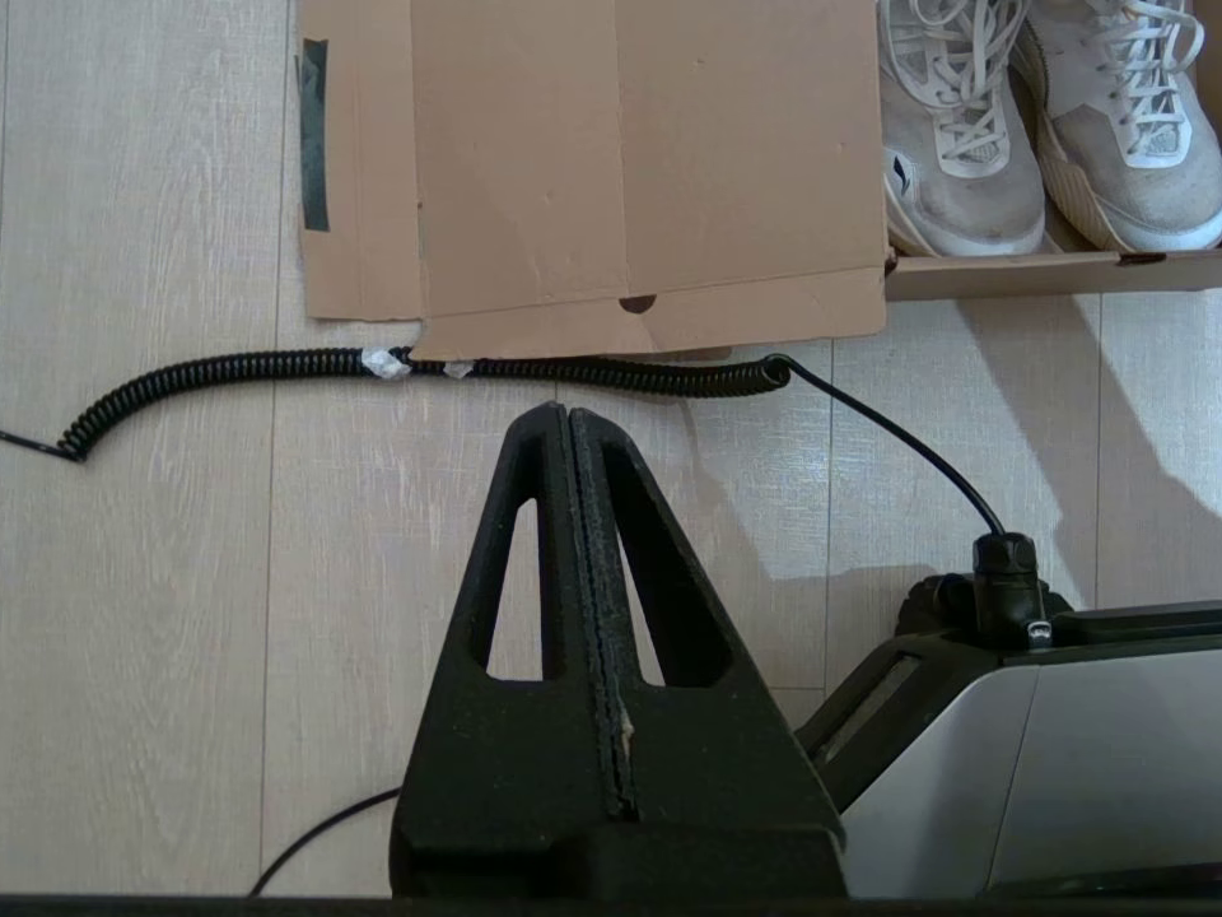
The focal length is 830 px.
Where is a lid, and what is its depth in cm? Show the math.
Pixel: (621, 152)
Opposite edges: (303, 181), (881, 168)
Apparent span = √((881 − 303)² + (181 − 168)²) = 578 px
Real span ≈ 39.5 cm
Distance from the camera = focal length × real span / apparent span = 830 × 39.5 / 578 = 56.7 cm
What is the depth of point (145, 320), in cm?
61.3
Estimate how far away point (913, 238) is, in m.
0.585
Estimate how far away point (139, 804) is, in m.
0.614
